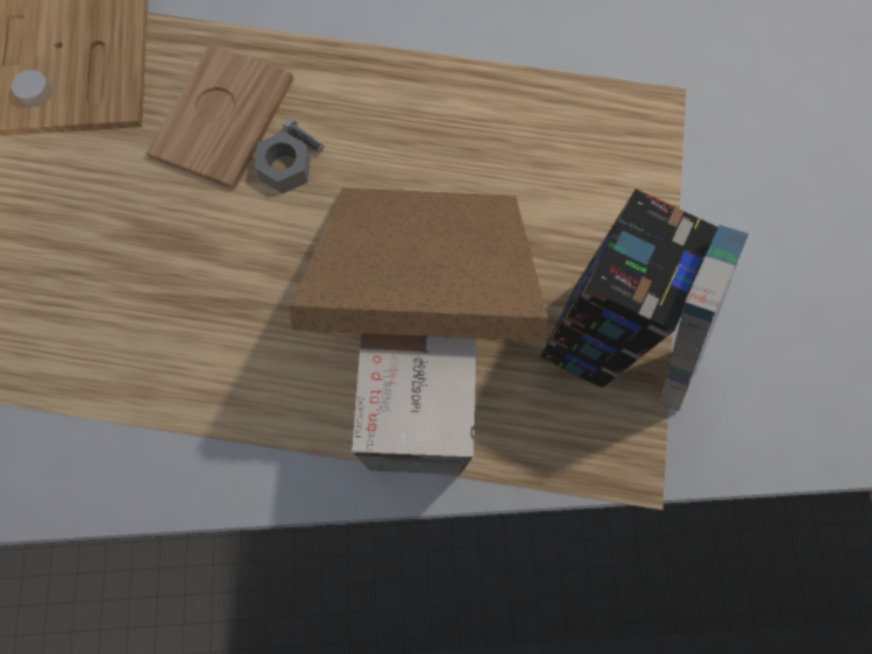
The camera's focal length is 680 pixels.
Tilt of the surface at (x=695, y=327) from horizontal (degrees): 90
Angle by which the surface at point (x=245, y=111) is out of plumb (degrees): 90
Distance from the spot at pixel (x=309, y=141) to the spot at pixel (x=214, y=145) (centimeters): 7.6
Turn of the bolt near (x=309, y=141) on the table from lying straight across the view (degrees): 37
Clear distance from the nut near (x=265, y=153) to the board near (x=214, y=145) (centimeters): 0.8
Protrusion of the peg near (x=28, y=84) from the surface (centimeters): 1.1
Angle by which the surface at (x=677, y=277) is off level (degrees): 0
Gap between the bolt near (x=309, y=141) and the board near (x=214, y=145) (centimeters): 1.4
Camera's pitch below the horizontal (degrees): 73
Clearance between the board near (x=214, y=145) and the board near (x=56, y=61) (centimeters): 2.0
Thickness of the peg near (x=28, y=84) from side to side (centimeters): 2.7
